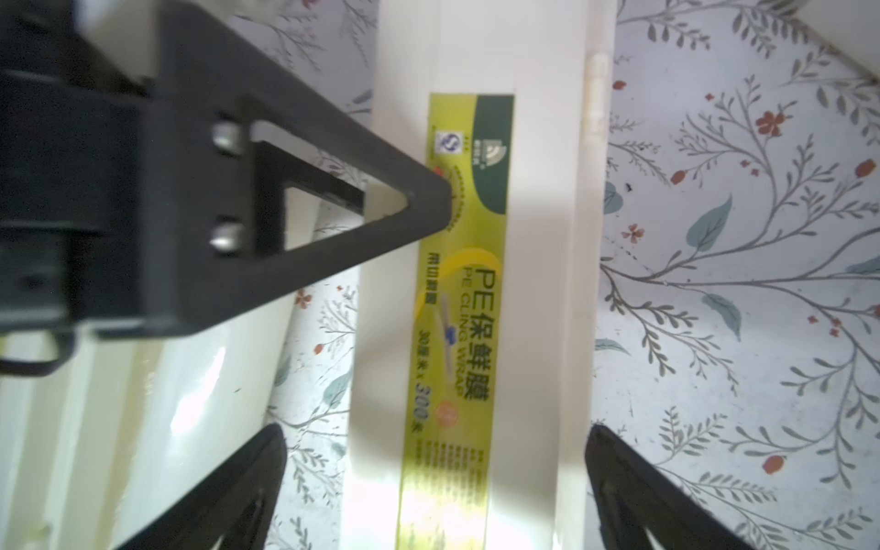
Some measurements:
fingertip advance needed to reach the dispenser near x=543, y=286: 1.1 in
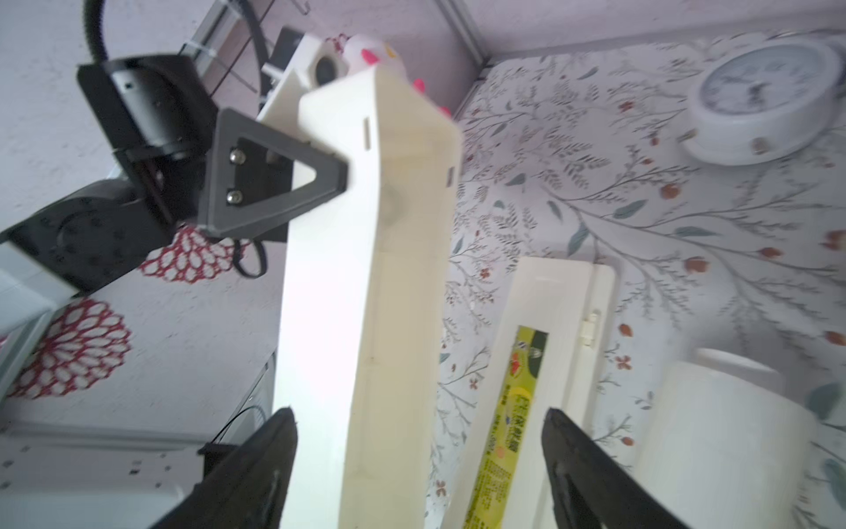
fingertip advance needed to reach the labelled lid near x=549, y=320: 6.3 in
